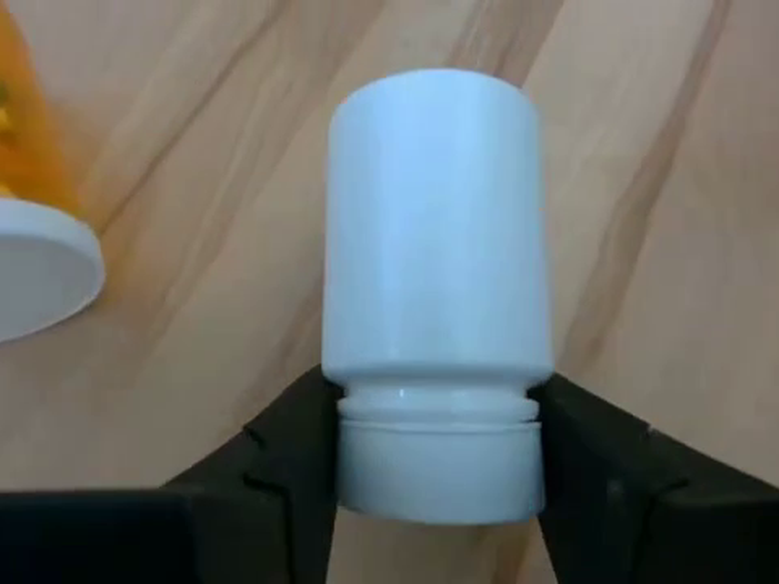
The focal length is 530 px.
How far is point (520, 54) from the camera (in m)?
0.152
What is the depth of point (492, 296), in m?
0.085
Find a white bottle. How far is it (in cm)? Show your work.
Location: (435, 310)
Edge pixels: (438, 70), (438, 523)
Size in pixels = 523 - 70 = 453 px
Physical size ≈ 7.4 cm
Distance from the camera = focal length × physical size / size in pixels = 530 × 7.4 / 453 = 8.7 cm
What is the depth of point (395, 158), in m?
0.090
